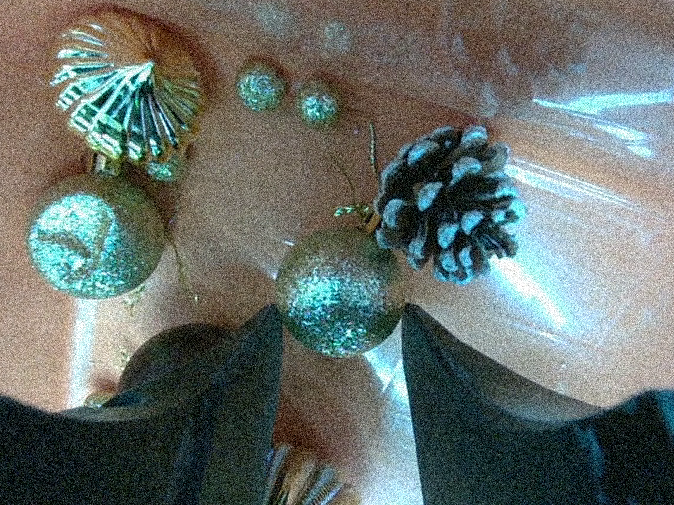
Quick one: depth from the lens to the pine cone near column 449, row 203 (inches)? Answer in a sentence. I'd say 4.5 in.
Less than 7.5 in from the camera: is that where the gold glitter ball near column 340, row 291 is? yes
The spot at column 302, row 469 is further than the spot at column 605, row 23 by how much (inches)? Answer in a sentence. The spot at column 302, row 469 is 1.2 in farther back.
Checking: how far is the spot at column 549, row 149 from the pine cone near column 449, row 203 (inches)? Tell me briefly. 1.8 in or so.
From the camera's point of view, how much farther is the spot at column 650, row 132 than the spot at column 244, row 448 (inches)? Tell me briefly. 1.5 in farther.
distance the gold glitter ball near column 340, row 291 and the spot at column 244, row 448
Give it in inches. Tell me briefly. Roughly 2.1 in in a straight line.
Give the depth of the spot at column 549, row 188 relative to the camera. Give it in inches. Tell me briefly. 5.6 in, roughly.
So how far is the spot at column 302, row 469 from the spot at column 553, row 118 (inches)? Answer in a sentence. I get 5.3 in.
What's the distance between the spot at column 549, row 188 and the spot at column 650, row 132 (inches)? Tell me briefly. About 1.2 in.
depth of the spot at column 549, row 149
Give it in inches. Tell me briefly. Estimated at 5.4 in.
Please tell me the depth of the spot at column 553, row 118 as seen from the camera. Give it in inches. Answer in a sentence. I'd estimate 5.2 in.
